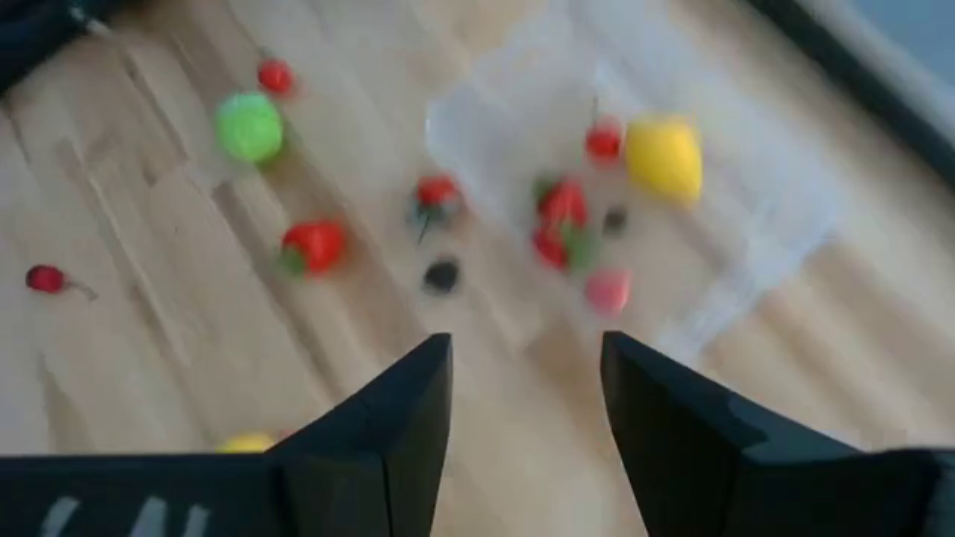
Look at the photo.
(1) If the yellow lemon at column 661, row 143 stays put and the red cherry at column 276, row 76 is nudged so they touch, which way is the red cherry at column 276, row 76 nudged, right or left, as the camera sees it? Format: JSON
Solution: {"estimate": "right"}
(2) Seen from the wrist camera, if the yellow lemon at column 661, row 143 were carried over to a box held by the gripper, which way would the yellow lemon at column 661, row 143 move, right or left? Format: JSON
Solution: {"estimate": "left"}
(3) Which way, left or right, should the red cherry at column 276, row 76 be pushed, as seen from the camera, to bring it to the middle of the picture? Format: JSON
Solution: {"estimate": "right"}
